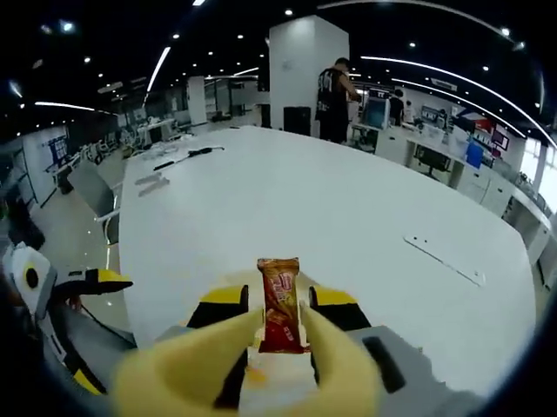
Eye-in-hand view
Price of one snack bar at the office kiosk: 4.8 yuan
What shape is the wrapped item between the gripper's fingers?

It is a narrow, roughly rectangular packet.

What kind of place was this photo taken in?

An open-plan office or workshop

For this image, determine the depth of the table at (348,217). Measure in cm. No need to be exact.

Approx. 44 cm

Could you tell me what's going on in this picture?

A gripper with black and yellow fingers is holding a small red wrapped item over a large white table. Behind it is an open office or workshop with desks, chairs and bright ceiling lights. A person in dark clothing stands near the far end of the table.

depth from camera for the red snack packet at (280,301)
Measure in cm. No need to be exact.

Approx. 12 cm

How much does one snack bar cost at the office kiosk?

One snack bar costs 4.8 yuan.

